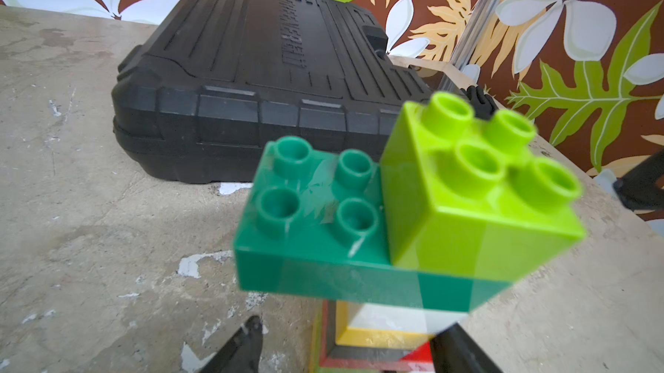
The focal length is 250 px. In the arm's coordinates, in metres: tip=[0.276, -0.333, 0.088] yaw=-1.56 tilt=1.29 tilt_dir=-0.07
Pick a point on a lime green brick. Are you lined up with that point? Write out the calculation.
Lime green brick: at (473, 200)
Going straight down, the gripper lands at: (353, 329)
Gap right in the picture ≈ 0.001 m
Gap up in the picture ≈ -0.005 m (as if seen from straight overhead; perspective puts the point's pixel above the landing spot)
Picture right, in the arm's axes = (cos(yaw), sin(yaw)) = (cos(-1.56), sin(-1.56)) = (0.011, -1.000)
Picture up, in the arm's axes = (-sin(yaw), cos(yaw)) = (1.000, 0.011)
Move = gap right · picture right + gap up · picture up = 0.001 · (0.011, -1.000) + (-0.005) · (1.000, 0.011) = (-0.005, -0.001) m
Goal = tip + move = (0.276, -0.333) + (-0.005, -0.001) = (0.271, -0.334) m
Length of the move = √((-0.005)² + (-0.001)²) = 0.005 m
Lined up (within 0.02 m)? 0.005 < 0.02, so yes
